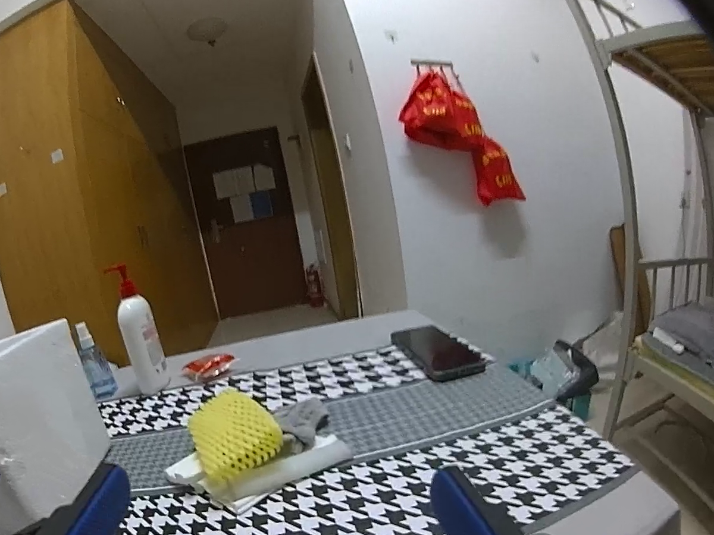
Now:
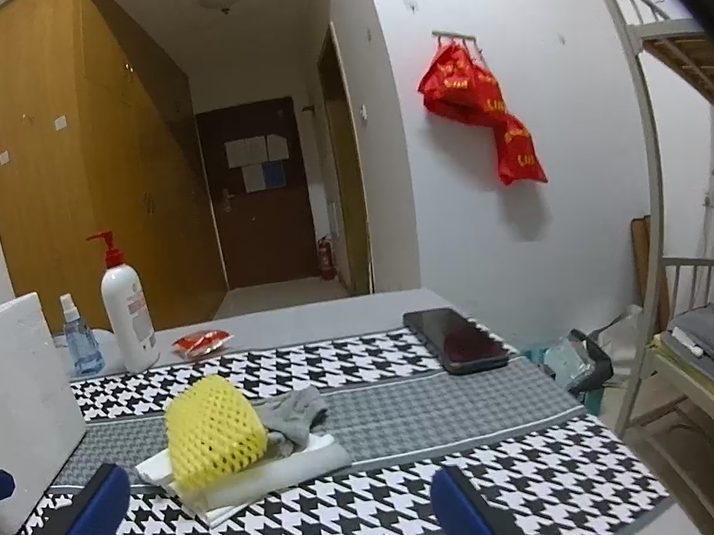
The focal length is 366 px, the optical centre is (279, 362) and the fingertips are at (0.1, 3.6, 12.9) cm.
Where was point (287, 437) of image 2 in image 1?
[298, 438]
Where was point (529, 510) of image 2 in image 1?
[506, 483]
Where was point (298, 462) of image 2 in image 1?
[309, 457]
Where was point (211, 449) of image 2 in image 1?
[237, 447]
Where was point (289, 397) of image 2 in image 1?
[295, 407]
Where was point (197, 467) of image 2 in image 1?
[225, 462]
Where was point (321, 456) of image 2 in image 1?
[327, 452]
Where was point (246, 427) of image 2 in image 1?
[265, 427]
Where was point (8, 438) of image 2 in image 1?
[46, 449]
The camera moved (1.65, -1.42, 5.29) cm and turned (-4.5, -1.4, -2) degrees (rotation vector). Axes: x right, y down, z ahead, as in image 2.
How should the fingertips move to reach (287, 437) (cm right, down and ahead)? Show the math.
Match in image 1: (298, 438)
Lens distortion: small
With the camera's turn undone = (298, 438) rotated by (4.5, 1.4, 2) degrees = (305, 409)
Shift in y = 409 - 437 = -28 px
Pixels from centre = 409 - 362 = 47 px
Depth = (focal length * move down - pixels from centre * move ahead) / shift = (366 * (-1.42) - 47 * 5.29) / (-28) = (-519.72 - 248.63) / (-28) = -768.35 / (-28) = 27.4 cm
Right of the camera = (x - centre x) * depth / focal length = (287 - 279) * 27.4 / 366 = 0.6 cm
Down from the camera = (y - centre y) * depth / focal length = (437 - 362) * 27.4 / 366 = 5.6 cm
Offset = (right, down, depth) - fingertips = (0.6, 5.6, 27.4) - (0.1, 3.6, 12.9) = (0.5, 2.0, 14.5) cm
Between the fingers? no
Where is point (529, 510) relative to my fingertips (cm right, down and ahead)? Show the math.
Match in image 1: (506, 483)
Lens distortion: too large to triangulate
Depth by eye ≈ 17.9 cm
Right of the camera ≈ 16.0 cm
Down from the camera ≈ 9.5 cm
Offset = (right, down, depth) - fingertips = (16.0, 9.5, 17.9) - (0.1, 3.6, 12.9) = (15.9, 5.9, 5.0) cm
Between the fingers? no
